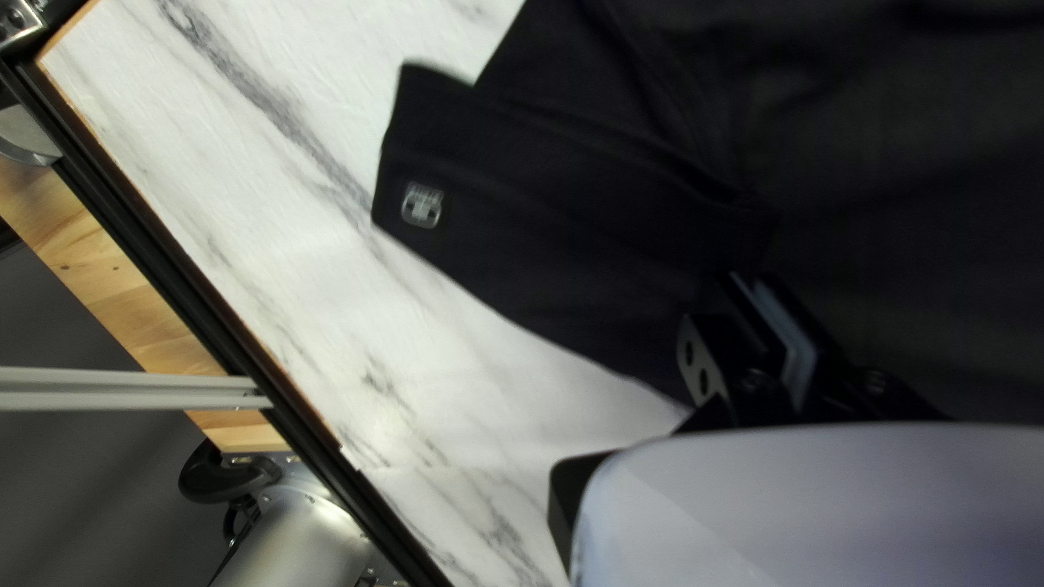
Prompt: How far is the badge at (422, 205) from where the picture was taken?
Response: About 24.4 cm.

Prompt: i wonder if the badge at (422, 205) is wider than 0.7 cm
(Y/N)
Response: Y

